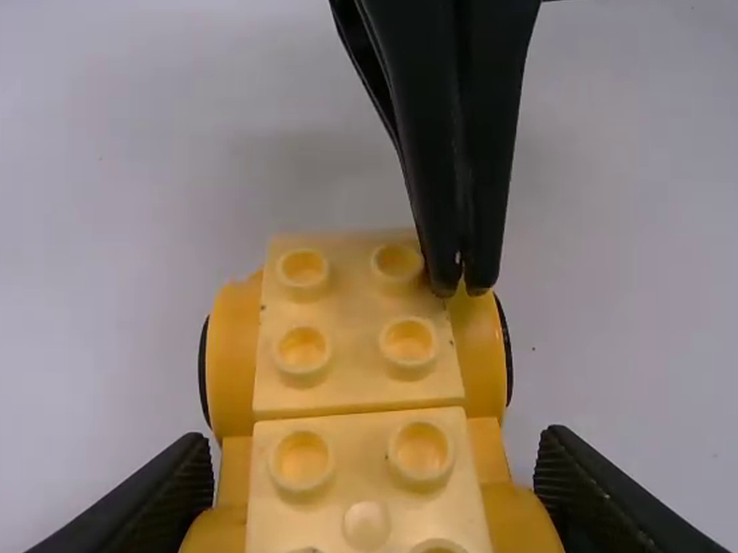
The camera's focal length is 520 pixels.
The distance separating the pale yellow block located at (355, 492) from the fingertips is 24 millimeters.
